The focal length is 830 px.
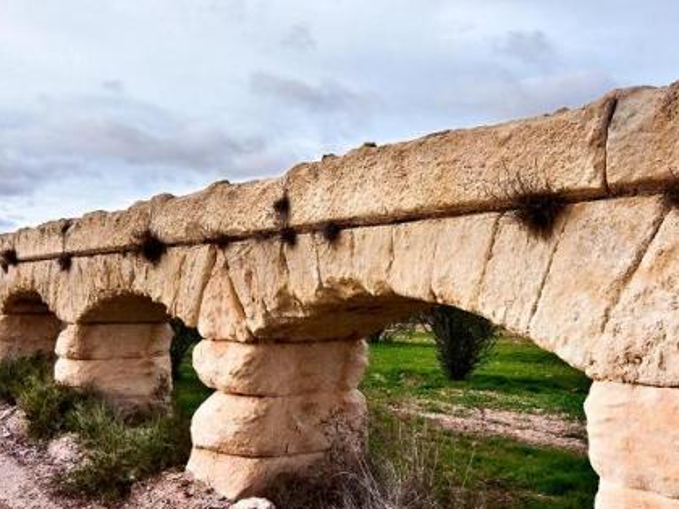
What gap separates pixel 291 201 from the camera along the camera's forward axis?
5.28 meters

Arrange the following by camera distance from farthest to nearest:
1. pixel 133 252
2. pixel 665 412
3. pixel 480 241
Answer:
pixel 133 252
pixel 480 241
pixel 665 412

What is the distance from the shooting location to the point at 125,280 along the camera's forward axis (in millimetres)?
7329

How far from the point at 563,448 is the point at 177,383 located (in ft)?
17.6

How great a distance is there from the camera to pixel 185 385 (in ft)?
36.5

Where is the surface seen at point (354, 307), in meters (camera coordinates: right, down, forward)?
(0.10, 0.35, 5.45)

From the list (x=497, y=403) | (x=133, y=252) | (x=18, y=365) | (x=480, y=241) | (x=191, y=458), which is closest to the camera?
(x=480, y=241)

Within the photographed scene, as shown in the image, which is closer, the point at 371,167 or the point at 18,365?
the point at 371,167

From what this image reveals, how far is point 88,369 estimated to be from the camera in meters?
8.33

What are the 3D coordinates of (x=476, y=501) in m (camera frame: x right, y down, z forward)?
(0.85, 1.56, 5.25)

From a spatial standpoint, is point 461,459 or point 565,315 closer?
point 565,315

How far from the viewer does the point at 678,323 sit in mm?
3312

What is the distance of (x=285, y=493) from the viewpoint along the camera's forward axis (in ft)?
18.1

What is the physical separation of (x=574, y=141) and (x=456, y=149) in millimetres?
715

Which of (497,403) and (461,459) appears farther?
(497,403)

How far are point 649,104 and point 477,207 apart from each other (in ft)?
3.12

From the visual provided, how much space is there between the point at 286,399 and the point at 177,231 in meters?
1.69

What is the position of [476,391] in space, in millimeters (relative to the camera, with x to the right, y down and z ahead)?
(2113, 2147, 13055)

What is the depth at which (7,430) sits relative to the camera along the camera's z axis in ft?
25.7

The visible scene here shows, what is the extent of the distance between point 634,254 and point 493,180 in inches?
31.8

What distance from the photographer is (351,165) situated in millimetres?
4890

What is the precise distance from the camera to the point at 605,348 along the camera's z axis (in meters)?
3.53

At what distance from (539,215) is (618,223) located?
369 mm
